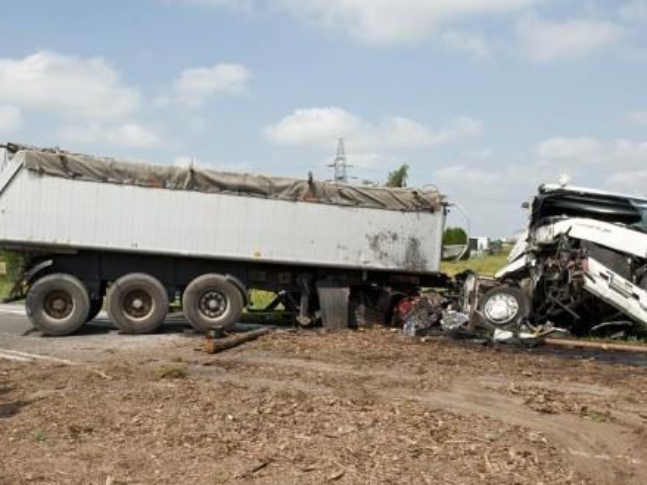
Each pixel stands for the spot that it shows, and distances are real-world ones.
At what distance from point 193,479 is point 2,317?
11.5 meters

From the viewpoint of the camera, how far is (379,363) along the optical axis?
9.47 meters

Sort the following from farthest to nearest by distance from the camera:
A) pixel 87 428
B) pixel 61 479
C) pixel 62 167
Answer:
pixel 62 167, pixel 87 428, pixel 61 479

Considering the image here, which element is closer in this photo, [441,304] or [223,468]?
[223,468]

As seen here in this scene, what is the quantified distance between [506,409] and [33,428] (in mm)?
4203

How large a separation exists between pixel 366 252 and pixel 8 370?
6.14 metres

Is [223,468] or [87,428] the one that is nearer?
[223,468]

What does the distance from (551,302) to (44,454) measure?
9184 mm

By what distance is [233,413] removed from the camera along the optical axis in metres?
6.37

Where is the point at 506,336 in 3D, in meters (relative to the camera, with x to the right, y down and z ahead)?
(2.86, 1.48, 11.67)

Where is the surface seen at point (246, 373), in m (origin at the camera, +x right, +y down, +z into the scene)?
(-0.89, 1.52, 8.56)

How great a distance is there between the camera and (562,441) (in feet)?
19.2

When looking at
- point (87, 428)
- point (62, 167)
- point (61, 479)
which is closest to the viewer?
point (61, 479)

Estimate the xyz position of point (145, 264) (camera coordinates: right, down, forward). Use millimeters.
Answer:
(-2980, 369, 12302)

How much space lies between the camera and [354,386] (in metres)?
7.80

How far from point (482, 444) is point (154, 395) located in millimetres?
3149

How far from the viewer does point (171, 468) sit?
4978 millimetres

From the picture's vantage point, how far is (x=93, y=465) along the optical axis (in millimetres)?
5020

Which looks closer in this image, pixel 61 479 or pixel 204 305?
pixel 61 479

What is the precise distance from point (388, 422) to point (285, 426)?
2.81ft

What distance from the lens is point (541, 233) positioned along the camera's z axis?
12879 millimetres

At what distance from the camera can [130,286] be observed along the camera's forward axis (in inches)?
473

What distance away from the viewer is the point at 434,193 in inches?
506
